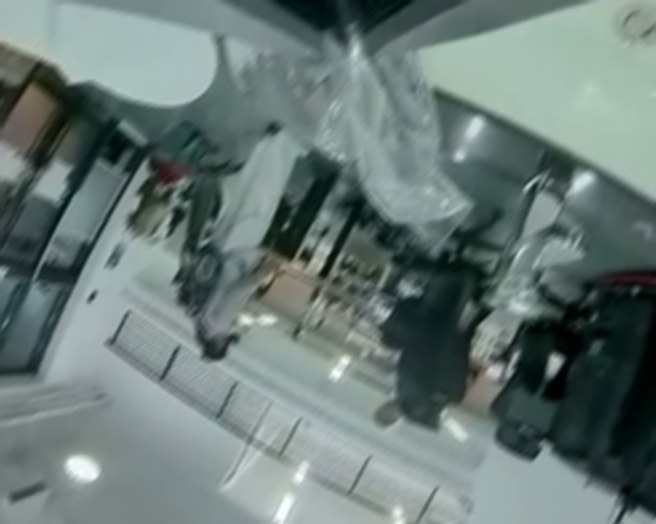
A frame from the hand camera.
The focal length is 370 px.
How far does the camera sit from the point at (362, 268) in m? 5.60 meters
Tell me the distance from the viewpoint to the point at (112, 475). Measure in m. 5.08 meters
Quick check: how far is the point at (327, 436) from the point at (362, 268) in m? 2.68 meters
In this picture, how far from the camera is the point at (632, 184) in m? 0.34 meters
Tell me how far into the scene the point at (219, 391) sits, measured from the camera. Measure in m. 5.97 meters
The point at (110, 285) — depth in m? 5.75 meters
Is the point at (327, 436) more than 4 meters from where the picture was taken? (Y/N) Y
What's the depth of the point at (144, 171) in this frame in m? 5.47 meters
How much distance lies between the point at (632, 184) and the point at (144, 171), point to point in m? 6.21 meters
